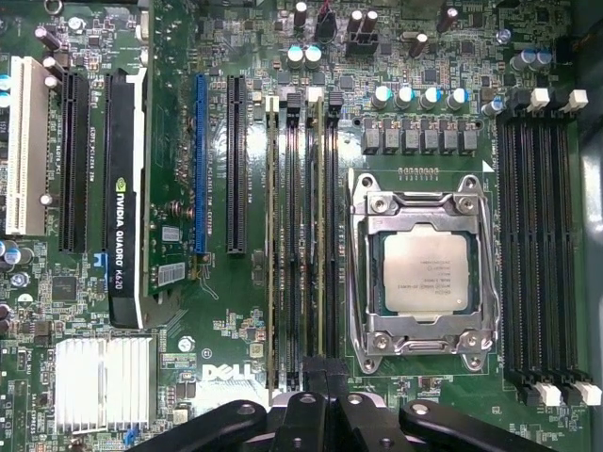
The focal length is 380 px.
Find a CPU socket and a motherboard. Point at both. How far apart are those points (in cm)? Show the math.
CPU socket: at (424, 298), depth ≈ 18.7 cm
Motherboard: at (250, 187), depth ≈ 19.3 cm
Offset across the image ≈ 10.5 cm
Depth offset = 19.3 − 18.7 = 0.6 cm
Straight-line distance = √(offset across the image² + depth offset²) = √(10.5² + 0.6²) = 10.5 cm
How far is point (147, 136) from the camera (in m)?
0.123
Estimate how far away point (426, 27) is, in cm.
20.2
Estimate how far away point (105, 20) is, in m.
0.194
